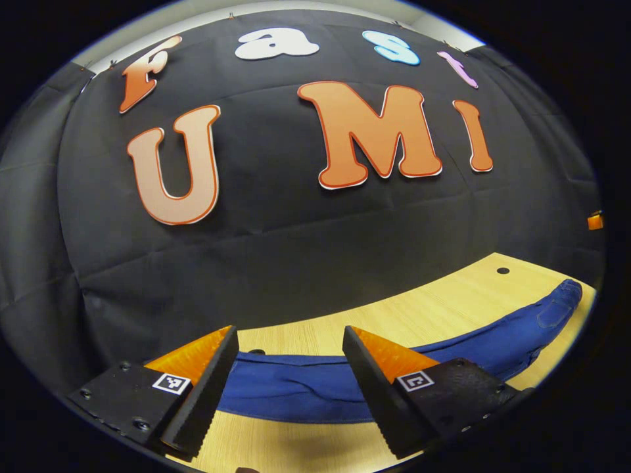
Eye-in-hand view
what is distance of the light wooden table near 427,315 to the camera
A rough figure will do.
around 48cm
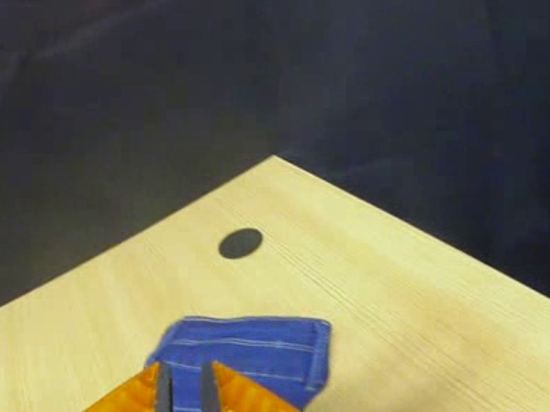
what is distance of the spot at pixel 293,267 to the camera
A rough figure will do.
around 37cm
